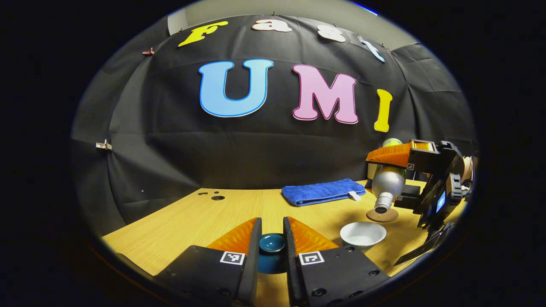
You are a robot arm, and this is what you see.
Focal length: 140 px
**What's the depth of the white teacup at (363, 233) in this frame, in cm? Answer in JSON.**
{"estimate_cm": 15.7}

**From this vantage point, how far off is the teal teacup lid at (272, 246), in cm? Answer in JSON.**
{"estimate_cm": 9.5}

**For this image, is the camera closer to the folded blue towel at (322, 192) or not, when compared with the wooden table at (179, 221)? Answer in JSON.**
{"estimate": false}

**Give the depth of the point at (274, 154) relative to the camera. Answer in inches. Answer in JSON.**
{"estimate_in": 23.8}

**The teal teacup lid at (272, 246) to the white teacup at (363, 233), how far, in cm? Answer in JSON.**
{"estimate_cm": 17.7}

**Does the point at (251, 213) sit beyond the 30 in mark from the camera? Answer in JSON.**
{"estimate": false}

